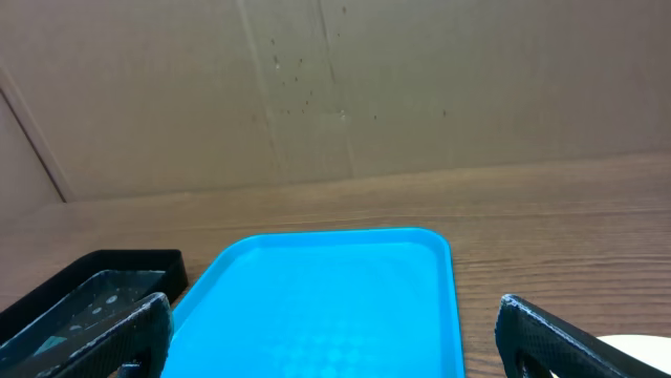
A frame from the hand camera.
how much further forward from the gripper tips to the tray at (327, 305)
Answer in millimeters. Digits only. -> 199
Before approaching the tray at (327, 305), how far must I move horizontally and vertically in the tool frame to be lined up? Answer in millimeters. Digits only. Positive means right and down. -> -6, 186
